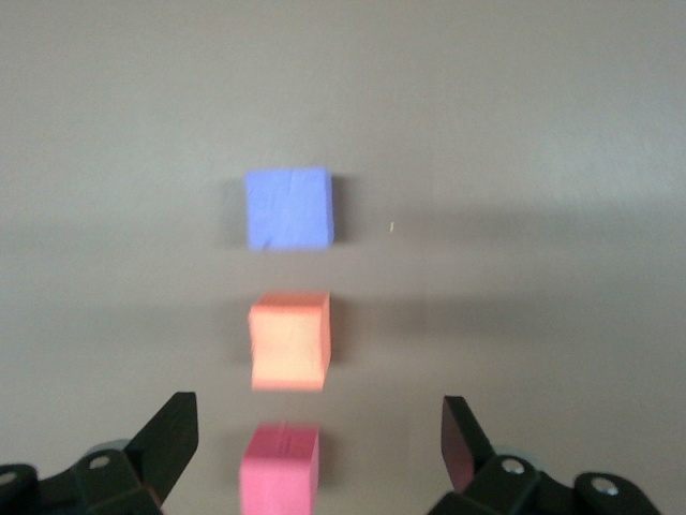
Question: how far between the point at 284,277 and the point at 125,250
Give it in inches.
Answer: ~5.9in

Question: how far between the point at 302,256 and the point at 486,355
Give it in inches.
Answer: ~7.5in

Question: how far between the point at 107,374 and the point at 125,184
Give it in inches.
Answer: ~7.3in

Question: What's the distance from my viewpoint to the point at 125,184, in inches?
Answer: ~14.7in

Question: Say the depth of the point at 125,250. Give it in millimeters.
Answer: ~382mm

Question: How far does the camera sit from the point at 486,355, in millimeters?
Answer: ~381mm

